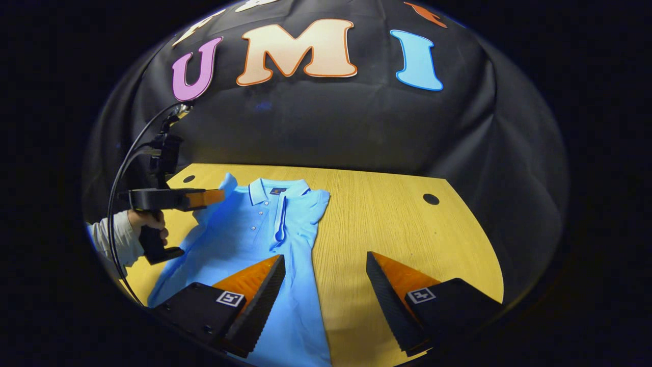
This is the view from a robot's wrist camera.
**Question:** The point at [316, 231] closer than the point at [303, 282]? Yes or no?
**Answer:** no

**Question:** What's the camera's distance to the point at [291, 115]?
**Answer:** around 424 mm

**Question:** How far does the point at [384, 216] lie from the point of view of this shot?
**Answer:** around 353 mm

**Question:** For the log: distance between the point at [303, 282] and the point at [380, 215]?
**Answer:** around 237 mm

**Question:** Estimate, in the real 3D scene, the distance from the point at [291, 115] to the point at [384, 216].
**Answer:** around 398 mm

**Question:** Need the farther of the point at [380, 215] and the point at [260, 119] from the camera.
**Answer:** the point at [260, 119]

**Question:** How much distance separates the camera from the point at [455, 119]?
**Answer:** around 387 mm

**Question:** Estimate, in the real 3D scene, the distance from the point at [260, 119] to the point at [455, 119].
**Answer:** around 661 mm

